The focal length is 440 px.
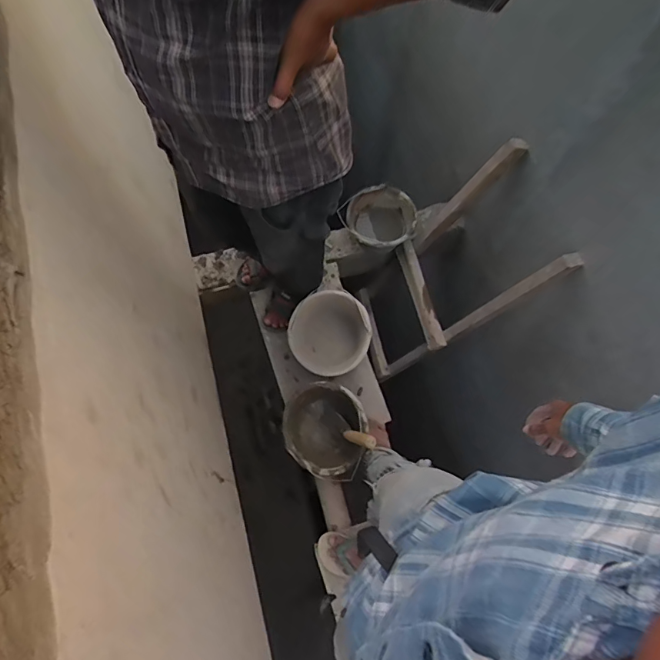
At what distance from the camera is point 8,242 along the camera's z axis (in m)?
0.529

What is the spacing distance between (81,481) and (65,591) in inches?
5.02

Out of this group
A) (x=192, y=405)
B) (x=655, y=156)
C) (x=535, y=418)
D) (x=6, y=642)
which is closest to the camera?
(x=6, y=642)

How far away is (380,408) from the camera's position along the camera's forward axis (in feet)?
4.665

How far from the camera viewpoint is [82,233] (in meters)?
0.764

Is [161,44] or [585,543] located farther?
[161,44]

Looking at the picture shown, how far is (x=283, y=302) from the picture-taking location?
1.418 m

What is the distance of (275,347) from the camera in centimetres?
146.4

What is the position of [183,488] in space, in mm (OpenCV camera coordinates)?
(-317, 344, 956)

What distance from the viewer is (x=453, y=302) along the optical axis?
1.809 meters

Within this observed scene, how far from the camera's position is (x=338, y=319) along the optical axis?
1.355m

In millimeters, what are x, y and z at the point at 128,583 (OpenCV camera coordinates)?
(-283, 356, 621)

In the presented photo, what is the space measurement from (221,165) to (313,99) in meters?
0.179

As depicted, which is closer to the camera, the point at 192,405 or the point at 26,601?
the point at 26,601

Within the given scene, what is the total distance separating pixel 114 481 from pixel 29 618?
23.8cm

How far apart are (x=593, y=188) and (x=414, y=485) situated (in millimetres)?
798

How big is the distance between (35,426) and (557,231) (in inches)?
49.99

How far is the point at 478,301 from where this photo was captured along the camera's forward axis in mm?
1742

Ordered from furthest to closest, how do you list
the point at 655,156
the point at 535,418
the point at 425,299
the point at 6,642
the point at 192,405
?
the point at 425,299, the point at 192,405, the point at 655,156, the point at 535,418, the point at 6,642

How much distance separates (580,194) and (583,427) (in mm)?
686

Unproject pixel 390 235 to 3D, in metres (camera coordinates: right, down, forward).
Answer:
(0.242, -0.381, 1.774)

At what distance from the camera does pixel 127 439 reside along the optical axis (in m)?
0.725
